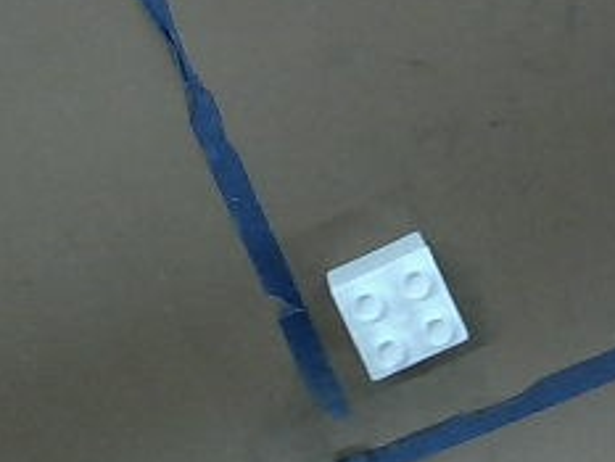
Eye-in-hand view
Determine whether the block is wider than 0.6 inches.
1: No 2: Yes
2: Yes
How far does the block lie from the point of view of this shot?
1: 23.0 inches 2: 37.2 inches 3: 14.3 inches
3: 14.3 inches
